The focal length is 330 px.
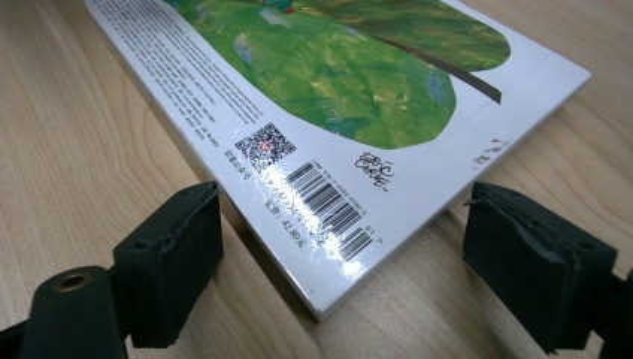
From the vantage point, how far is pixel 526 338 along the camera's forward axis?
0.297 ft

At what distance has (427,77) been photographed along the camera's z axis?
10.7 centimetres

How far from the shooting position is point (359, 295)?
96mm

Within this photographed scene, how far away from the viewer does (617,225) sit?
10.6cm

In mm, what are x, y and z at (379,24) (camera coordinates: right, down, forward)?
(26, -61, 129)

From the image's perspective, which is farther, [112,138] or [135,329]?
[112,138]

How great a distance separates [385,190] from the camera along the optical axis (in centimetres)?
8.8

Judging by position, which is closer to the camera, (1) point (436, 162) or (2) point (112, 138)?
(1) point (436, 162)

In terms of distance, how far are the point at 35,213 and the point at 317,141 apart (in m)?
0.099

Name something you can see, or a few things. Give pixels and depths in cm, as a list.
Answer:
- book (336, 83): 10.6 cm

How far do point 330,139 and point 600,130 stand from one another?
10.9 cm

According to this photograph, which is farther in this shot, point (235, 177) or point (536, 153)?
point (536, 153)

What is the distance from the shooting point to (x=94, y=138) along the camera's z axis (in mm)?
124

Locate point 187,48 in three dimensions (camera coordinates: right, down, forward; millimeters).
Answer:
(-53, -54, 134)

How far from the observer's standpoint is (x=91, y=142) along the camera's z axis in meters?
0.123

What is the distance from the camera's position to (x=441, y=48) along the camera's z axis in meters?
0.117

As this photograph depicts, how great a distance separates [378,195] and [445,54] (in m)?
0.063

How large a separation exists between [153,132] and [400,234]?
0.100 meters
